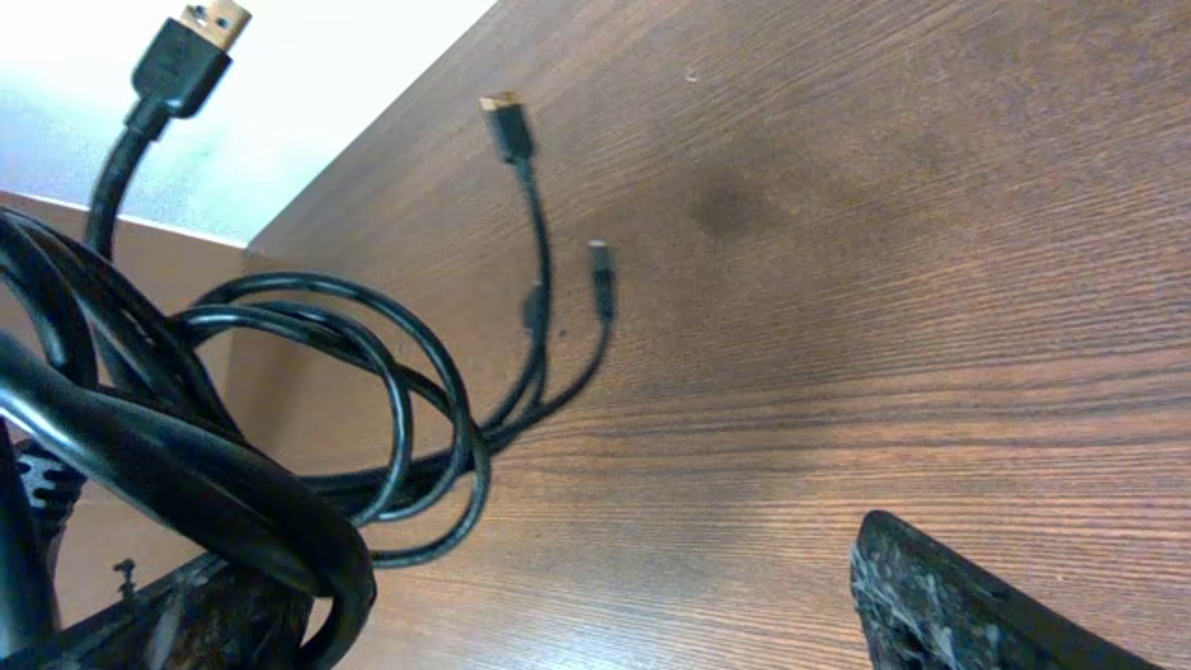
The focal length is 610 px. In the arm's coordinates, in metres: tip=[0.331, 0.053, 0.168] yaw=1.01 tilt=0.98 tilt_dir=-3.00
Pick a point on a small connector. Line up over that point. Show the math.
Small connector: pixel (602, 254)
Spot straight below the gripper: (936, 522)
Offset right in the image ≈ -0.165 m
Offset up in the image ≈ 0.152 m
Image right, in the arm's axes = (cos(yaw), sin(yaw)) = (cos(1.01), sin(1.01)) = (0.532, 0.847)
Image up, in the arm's axes = (-sin(yaw), cos(yaw)) = (-0.847, 0.532)
Move = offset right · image right + offset up · image up = -0.165 · (0.532, 0.847) + 0.152 · (-0.847, 0.532) = (-0.217, -0.059) m
Target = tip + move = (0.331, 0.053) + (-0.217, -0.059) = (0.114, -0.006) m
Distance to move = √((-0.217)² + (-0.059)²) = 0.225 m
Lined up before the move (within 0.02 m)? 0.225 ≥ 0.02, so no
